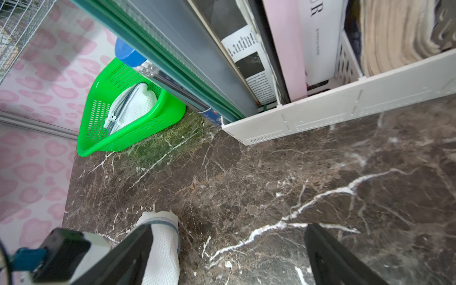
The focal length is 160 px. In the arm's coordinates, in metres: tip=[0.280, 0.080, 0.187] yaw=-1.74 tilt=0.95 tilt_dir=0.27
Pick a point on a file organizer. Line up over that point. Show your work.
File organizer: at (321, 116)
Going straight down, the gripper lands at: (287, 219)
Offset right in the image ≈ 0.066 m
Offset up in the image ≈ 0.122 m
Image right, in the arm's axes = (cos(yaw), sin(yaw)) = (cos(-1.74), sin(-1.74)) = (-0.168, -0.986)
Image up, in the arm's axes = (-sin(yaw), cos(yaw)) = (0.986, -0.168)
Move = offset right × image right + offset up × image up = 0.066 × (-0.168, -0.986) + 0.122 × (0.986, -0.168) = (0.109, -0.086) m
Target = tip + move = (0.280, 0.080) + (0.109, -0.086) = (0.389, -0.006) m
Distance to move = √(0.109² + (-0.086)²) = 0.139 m
Lined up already (within 0.02 m)? 0.139 ≥ 0.02, so no
